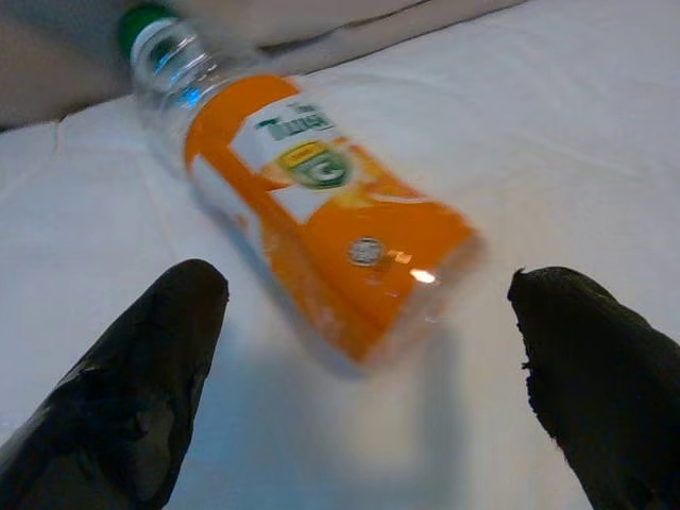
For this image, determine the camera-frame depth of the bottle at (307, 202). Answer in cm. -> 14.4 cm
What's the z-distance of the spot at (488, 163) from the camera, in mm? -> 210 mm
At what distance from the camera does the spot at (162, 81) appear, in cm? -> 18.7 cm
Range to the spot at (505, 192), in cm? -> 20.1 cm
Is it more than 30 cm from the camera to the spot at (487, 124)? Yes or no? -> No
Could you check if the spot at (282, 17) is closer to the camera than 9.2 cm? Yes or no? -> No
